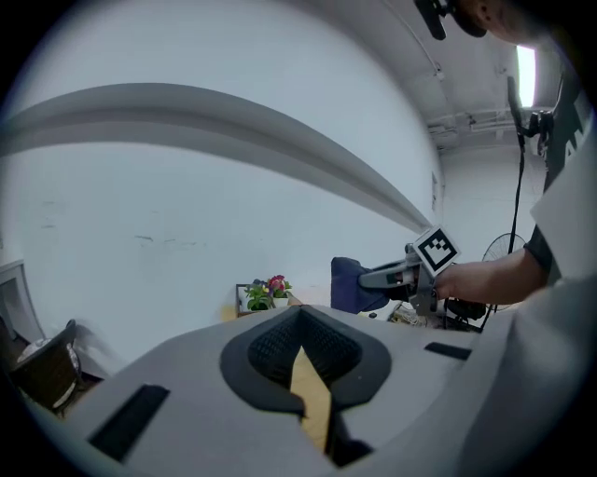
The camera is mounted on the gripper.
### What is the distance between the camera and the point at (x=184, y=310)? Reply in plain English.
From the lens, the point at (x=184, y=310) is about 0.436m away.

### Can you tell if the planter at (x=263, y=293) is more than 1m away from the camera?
no

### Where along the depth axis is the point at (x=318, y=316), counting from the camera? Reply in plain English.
Judging by eye, the point at (x=318, y=316) is 0.089m from the camera.

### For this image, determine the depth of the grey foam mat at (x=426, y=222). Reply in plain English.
I can't see the grey foam mat here.

